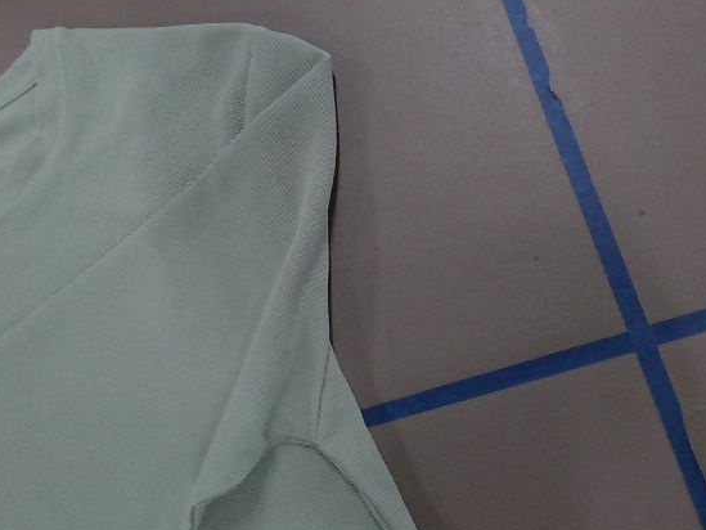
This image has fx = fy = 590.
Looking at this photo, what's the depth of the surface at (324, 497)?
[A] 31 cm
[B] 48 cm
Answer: [A] 31 cm
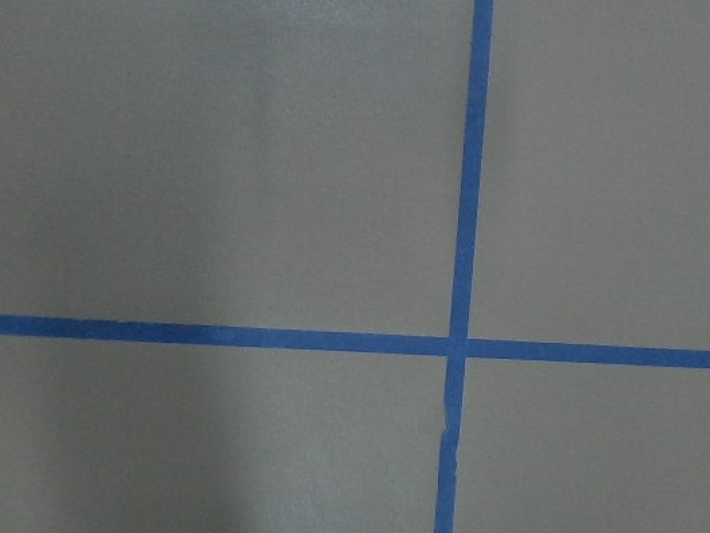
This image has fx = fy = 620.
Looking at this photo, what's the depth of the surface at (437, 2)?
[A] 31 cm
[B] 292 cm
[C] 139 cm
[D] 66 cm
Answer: [A] 31 cm
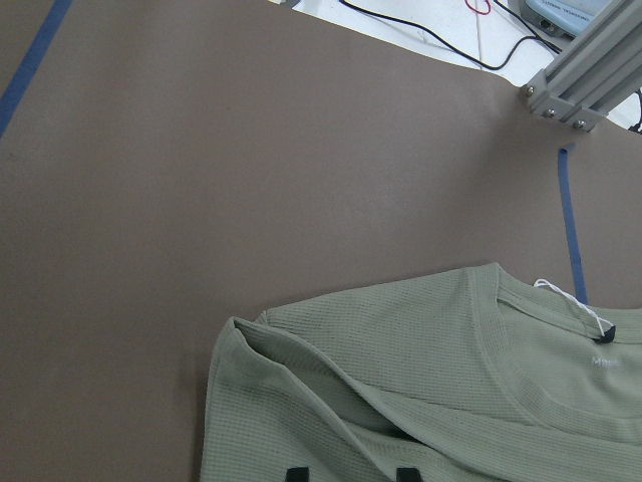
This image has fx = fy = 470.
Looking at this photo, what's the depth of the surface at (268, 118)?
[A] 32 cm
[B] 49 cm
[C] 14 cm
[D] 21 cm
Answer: [A] 32 cm
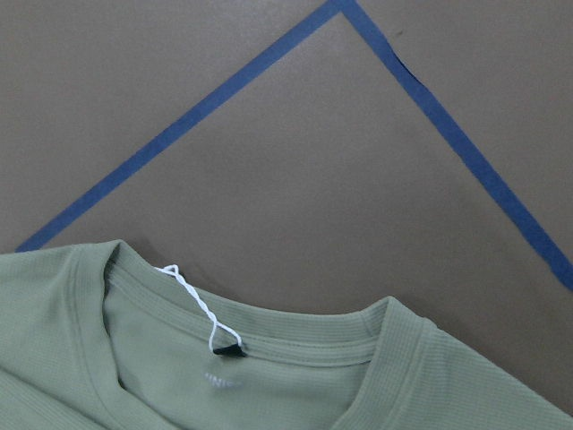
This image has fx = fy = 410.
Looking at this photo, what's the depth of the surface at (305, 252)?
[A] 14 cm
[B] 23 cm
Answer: [B] 23 cm
